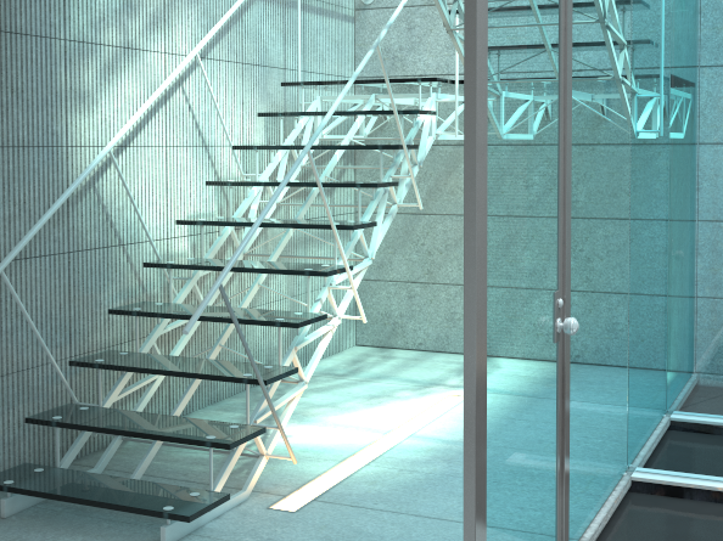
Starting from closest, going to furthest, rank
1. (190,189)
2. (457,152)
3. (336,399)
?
(190,189) < (336,399) < (457,152)

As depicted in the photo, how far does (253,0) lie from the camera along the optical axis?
17.3 ft

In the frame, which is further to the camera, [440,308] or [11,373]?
[440,308]

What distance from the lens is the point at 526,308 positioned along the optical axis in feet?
8.97

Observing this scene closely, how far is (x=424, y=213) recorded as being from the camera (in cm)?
630

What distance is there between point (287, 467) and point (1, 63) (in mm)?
1805

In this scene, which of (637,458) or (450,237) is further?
(450,237)

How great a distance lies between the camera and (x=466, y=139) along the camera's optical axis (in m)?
2.29

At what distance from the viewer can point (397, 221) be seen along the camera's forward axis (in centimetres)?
637

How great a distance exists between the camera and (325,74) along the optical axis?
6037 mm

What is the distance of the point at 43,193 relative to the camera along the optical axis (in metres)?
3.97

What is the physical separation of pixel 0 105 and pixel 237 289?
1.80 m

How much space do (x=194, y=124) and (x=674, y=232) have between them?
218 cm

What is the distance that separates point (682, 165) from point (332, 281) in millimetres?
1398

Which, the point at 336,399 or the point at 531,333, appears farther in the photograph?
the point at 336,399

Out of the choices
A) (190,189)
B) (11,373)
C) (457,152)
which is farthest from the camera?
(457,152)

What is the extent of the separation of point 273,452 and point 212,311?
0.64m

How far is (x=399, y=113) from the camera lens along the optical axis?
15.9 feet

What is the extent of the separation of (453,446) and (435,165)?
7.43 feet

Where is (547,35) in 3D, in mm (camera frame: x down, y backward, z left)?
(-621, -2823, -491)

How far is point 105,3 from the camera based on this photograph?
13.8ft

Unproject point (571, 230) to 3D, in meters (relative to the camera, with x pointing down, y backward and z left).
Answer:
(-0.12, -3.13, -0.61)

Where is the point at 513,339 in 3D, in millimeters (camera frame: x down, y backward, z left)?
(167, -2633, -367)
